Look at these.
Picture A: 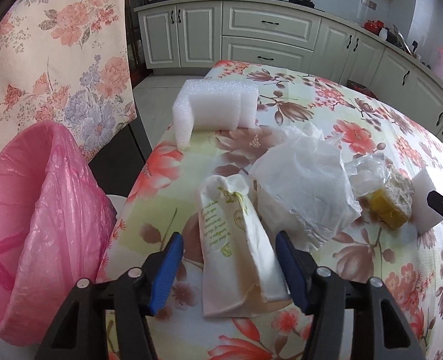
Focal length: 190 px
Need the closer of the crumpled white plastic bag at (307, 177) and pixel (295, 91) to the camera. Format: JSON {"answer": "crumpled white plastic bag at (307, 177)"}
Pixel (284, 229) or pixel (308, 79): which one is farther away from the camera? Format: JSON {"answer": "pixel (308, 79)"}
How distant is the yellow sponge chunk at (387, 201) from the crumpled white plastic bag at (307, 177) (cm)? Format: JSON {"answer_cm": 11.9}
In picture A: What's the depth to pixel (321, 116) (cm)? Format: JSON {"answer_cm": 24.1}
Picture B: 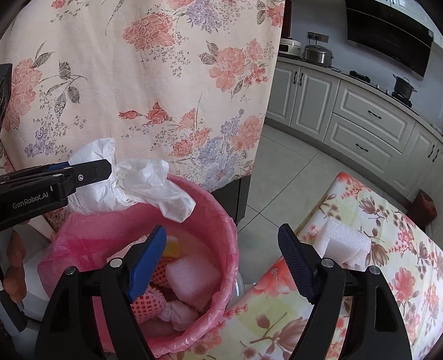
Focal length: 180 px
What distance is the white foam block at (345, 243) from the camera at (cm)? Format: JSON {"answer_cm": 18.1}
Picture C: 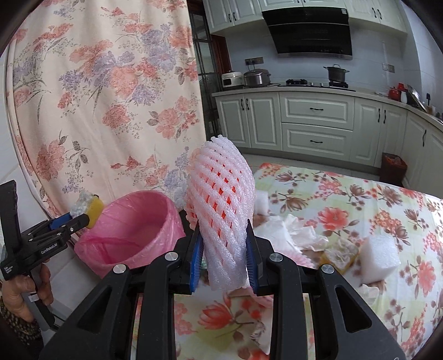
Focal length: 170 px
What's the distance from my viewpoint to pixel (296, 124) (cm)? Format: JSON {"answer_cm": 149.7}
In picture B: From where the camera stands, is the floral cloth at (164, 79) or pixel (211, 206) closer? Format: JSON {"answer": "pixel (211, 206)"}
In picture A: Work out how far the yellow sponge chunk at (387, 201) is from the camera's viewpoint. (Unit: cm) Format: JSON {"answer_cm": 13.3}
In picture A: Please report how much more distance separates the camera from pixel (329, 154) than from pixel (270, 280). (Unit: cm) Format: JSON {"answer_cm": 2.4}
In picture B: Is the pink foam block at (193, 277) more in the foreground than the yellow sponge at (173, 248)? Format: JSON {"answer": true}
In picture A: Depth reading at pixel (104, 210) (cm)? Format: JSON {"answer_cm": 16.6}
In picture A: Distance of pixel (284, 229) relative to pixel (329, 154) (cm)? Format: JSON {"answer_cm": 5.7}
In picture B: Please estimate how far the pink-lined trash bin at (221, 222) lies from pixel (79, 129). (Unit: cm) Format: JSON {"answer_cm": 26.1}
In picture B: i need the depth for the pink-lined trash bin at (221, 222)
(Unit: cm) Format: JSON {"answer_cm": 18.7}
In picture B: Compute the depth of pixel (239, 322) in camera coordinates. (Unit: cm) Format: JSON {"answer_cm": 16.1}
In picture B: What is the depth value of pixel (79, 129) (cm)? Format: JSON {"answer_cm": 20.7}
